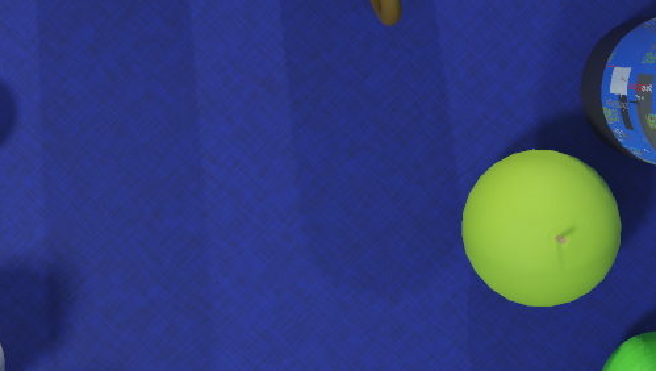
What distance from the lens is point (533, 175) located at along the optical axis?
638mm

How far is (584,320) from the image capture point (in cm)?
71.0

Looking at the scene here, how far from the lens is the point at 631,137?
2.062ft

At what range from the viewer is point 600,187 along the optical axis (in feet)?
2.116

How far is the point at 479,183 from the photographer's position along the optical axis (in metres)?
0.660

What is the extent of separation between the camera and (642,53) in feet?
1.990

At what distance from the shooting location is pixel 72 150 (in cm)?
68.2

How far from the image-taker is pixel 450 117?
694 millimetres
